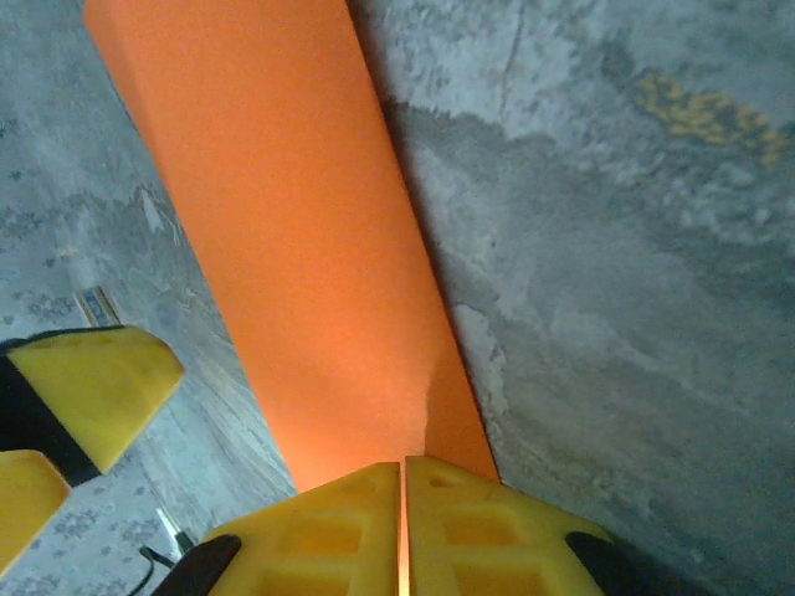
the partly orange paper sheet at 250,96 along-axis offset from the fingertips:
3.4 centimeters
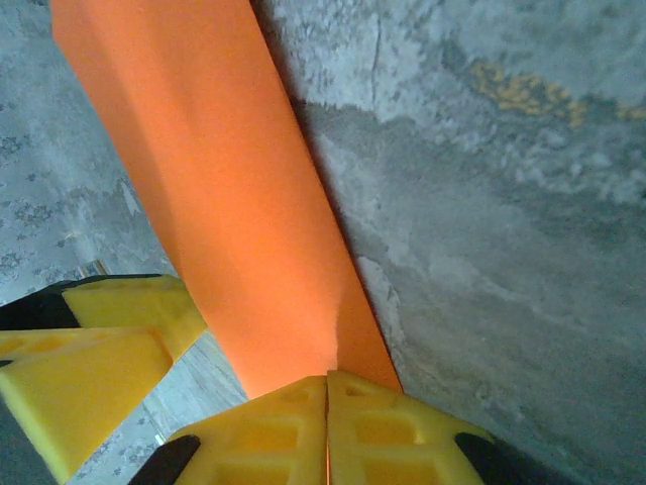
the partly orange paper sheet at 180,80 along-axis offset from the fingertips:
3.2 centimeters
